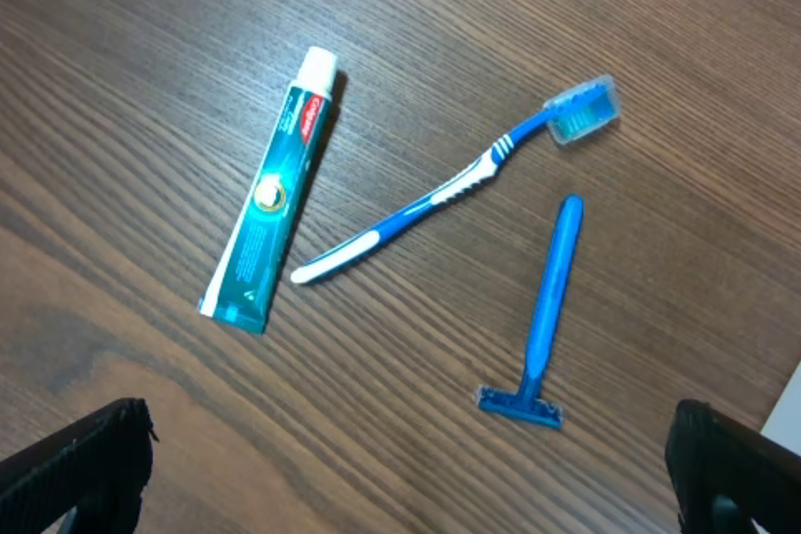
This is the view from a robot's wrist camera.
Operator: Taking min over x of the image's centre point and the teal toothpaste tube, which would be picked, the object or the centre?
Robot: the object
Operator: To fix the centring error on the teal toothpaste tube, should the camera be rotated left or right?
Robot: left
